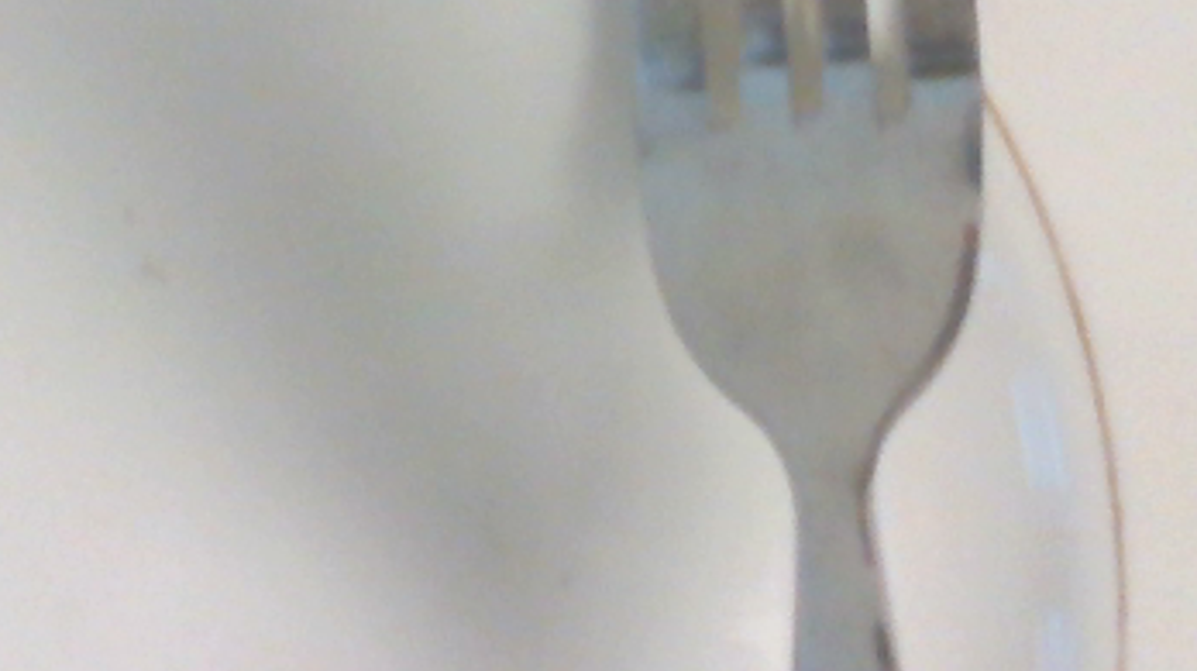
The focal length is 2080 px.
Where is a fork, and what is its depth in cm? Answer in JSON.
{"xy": [813, 149], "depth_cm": 16.7}
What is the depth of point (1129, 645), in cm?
17.1
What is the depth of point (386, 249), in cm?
17.0
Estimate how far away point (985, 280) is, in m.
0.171
